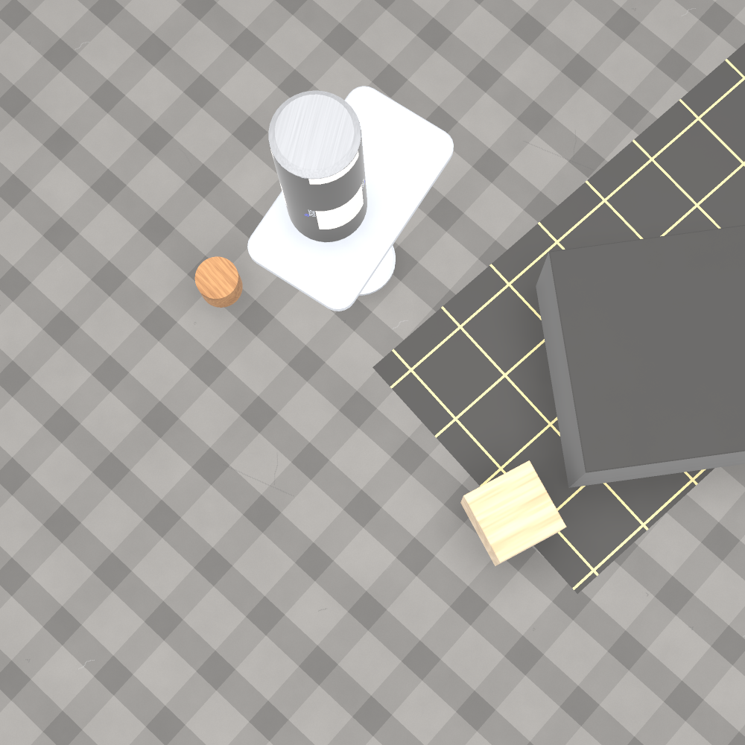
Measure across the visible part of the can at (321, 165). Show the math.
True span ≈ 5.0 cm
Edges: (277, 175), (363, 157)
Apparent span = √((363 - 277)² + (175 - 157)²) = 88 px
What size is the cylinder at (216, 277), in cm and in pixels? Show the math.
True span ≈ 4.0 cm
Edges: (207, 259), (230, 305)
Apparent span = √((230 - 207)² + (305 - 259)²) = 51 px
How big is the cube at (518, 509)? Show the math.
True span ≈ 5.8 cm
Edges: (477, 532), (548, 493)
Apparent span = √((548 - 477)² + (532 - 493)²) = 81 px
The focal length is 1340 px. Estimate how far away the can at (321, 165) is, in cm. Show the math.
Distance = focal length · true span / apparent span = 1340 · 5.0 / 88 = 76.1 cm
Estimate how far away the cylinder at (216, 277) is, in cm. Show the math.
Distance = focal length · true span / apparent span = 1340 · 4.0 / 51 = 105.1 cm
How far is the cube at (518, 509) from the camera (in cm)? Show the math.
Distance = focal length · true span / apparent span = 1340 · 5.8 / 81 = 96.0 cm
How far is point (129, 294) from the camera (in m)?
1.047
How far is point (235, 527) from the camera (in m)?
1.010
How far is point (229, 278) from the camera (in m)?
1.018
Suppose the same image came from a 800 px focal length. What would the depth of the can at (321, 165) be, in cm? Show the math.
Distance = focal length · true span / apparent span = 800 · 5.0 / 88 = 45.5 cm
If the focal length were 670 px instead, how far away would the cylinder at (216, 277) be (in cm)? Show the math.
Distance = focal length · true span / apparent span = 670 · 4.0 / 51 = 52.5 cm
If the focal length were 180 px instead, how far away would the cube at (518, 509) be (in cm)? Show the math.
Distance = focal length · true span / apparent span = 180 · 5.8 / 81 = 12.9 cm
